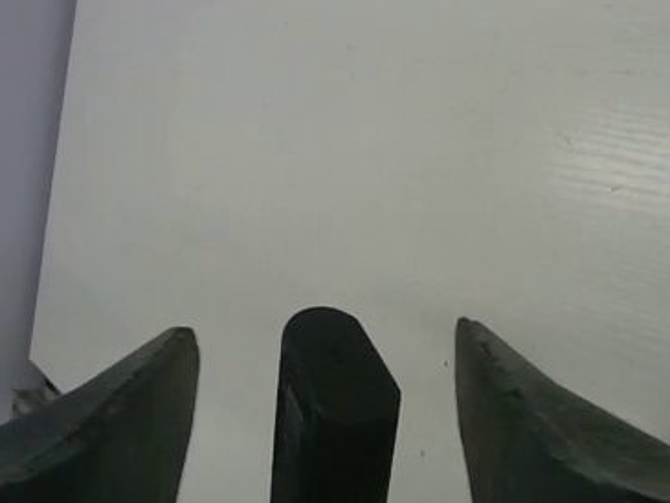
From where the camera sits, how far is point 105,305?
60.2 cm

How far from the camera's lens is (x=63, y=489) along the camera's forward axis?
0.079 meters

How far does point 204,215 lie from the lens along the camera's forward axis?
0.490 m

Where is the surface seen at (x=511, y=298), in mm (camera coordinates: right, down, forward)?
(74, 20, 303)

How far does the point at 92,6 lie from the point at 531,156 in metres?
0.501

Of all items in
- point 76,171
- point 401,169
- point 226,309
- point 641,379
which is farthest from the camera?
point 76,171

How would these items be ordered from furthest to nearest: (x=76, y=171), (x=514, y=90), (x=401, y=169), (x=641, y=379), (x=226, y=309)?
(x=76, y=171) > (x=226, y=309) > (x=401, y=169) > (x=514, y=90) > (x=641, y=379)

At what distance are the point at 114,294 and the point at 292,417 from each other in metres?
0.521

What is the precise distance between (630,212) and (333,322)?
0.193 metres

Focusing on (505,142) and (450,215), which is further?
(450,215)

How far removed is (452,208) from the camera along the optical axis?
0.328m

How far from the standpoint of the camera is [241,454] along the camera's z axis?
1.462 ft

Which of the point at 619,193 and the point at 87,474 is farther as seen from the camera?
the point at 619,193

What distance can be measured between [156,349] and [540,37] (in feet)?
0.761

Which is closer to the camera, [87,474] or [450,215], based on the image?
[87,474]

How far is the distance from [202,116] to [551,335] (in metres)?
0.302

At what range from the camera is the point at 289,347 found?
103mm

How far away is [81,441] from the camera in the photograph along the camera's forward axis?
0.287 ft

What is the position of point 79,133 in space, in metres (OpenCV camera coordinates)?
(-0.232, -0.108, 0.663)

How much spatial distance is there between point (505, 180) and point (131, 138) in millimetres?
365

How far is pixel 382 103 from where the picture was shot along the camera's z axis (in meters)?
0.366

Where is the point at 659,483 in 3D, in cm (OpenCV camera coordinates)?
(3.1, 2.2, 6.8)

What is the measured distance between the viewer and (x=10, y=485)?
71mm
